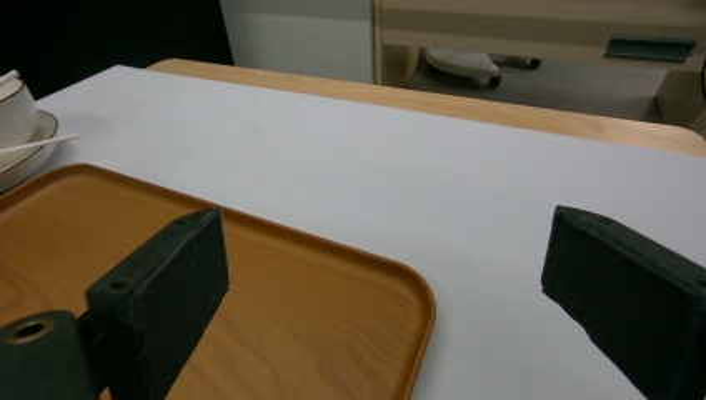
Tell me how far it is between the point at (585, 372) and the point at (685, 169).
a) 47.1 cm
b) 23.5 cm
b
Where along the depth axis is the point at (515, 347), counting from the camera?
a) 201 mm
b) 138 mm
a
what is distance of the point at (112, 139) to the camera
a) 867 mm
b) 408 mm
b
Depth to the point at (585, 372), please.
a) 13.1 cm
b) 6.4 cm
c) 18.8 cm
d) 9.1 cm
c
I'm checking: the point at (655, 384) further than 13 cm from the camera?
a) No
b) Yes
a
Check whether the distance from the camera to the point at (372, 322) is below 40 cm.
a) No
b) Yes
b
